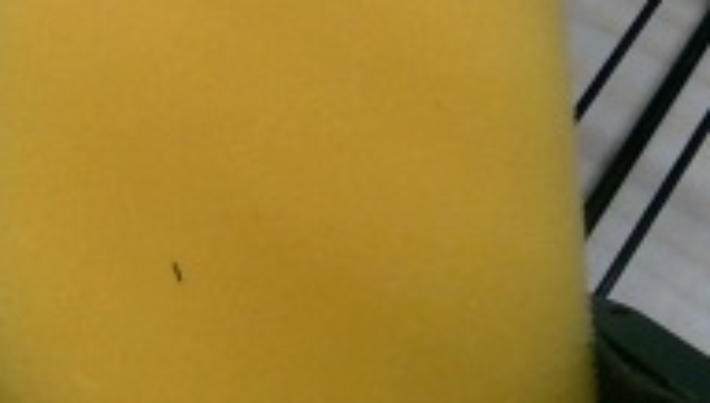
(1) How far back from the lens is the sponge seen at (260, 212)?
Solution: 8.4 cm.
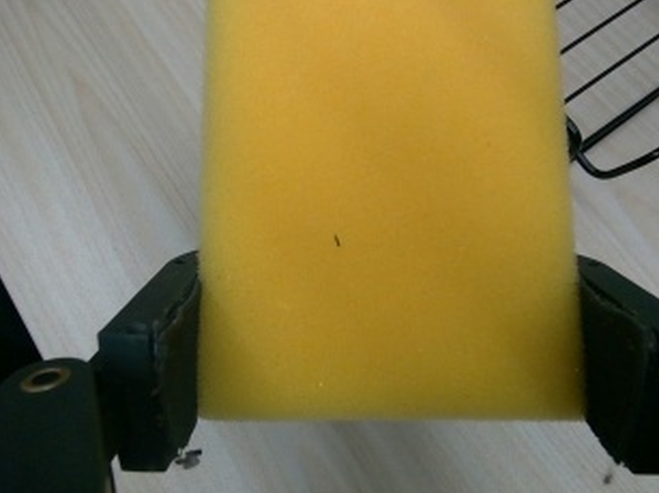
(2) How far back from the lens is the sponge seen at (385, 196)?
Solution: 8.4 cm.
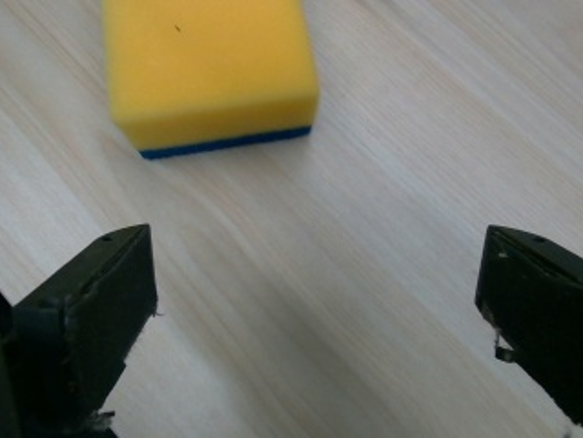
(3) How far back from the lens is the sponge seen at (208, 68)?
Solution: 13.1 cm.
